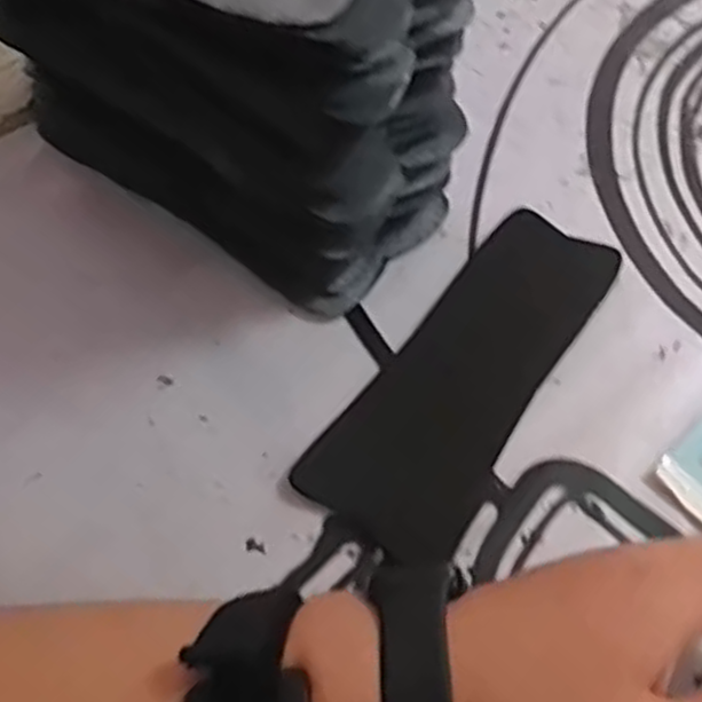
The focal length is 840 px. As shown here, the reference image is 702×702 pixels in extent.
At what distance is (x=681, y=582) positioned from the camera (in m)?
0.26

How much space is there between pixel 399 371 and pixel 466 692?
172mm

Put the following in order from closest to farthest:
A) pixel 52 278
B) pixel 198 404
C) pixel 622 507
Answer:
pixel 622 507, pixel 198 404, pixel 52 278

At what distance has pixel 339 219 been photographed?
1.166 ft

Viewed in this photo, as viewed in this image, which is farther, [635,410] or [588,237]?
[588,237]

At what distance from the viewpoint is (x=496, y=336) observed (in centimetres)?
40.2

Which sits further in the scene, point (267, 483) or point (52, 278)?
point (52, 278)

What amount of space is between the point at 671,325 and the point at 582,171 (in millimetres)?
110

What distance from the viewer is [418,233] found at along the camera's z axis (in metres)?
0.43

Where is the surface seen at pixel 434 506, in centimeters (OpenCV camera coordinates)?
(3.6, 6.5, 36.0)

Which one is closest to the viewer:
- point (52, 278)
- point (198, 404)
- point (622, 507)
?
point (622, 507)

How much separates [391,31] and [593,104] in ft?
0.76

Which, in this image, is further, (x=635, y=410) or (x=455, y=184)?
(x=455, y=184)

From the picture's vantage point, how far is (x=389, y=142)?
357mm

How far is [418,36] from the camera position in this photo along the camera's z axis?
0.32 metres

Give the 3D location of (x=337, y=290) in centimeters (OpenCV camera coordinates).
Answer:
(-0.6, -3.0, 41.2)

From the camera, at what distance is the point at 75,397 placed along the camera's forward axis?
40.7 cm

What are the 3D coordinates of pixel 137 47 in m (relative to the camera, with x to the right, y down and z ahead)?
(-0.104, -0.150, 0.414)

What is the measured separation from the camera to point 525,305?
1.347 feet

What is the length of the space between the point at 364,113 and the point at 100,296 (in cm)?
19.2

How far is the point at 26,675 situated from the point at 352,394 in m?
0.17

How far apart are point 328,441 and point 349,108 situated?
0.15 meters

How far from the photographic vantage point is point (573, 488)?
0.36 m
